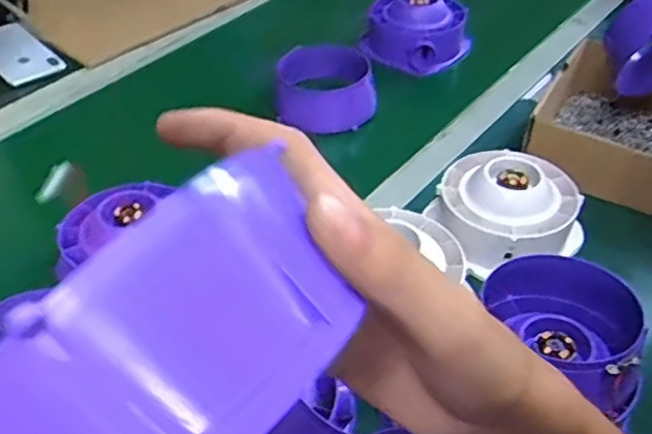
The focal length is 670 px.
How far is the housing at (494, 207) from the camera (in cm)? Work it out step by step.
Edges: (423, 212), (579, 212)
True size ≈ 14.9 cm
Size in pixels = 579 - 423 = 156 px
Distance from the camera = focal length · true size / size in pixels = 670 · 14.9 / 156 = 64.0 cm
